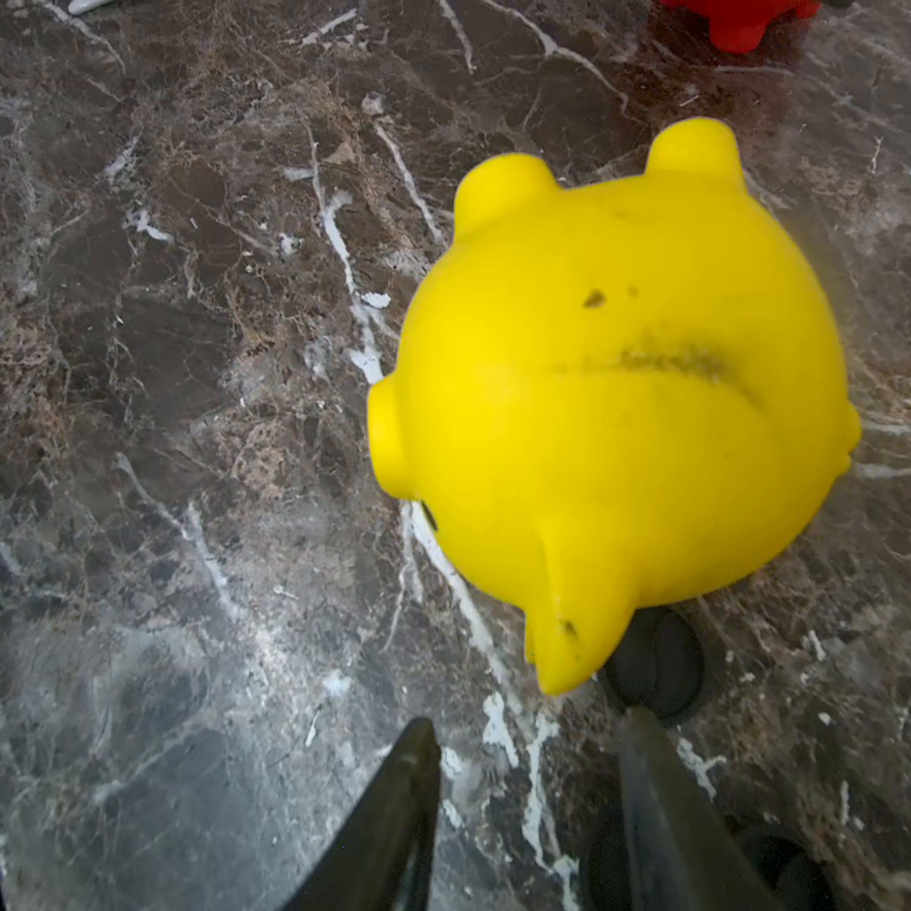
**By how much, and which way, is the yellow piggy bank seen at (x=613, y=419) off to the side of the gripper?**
1.3 cm right

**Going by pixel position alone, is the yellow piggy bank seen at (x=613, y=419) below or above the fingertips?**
above

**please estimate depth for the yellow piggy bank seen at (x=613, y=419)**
8.2 cm

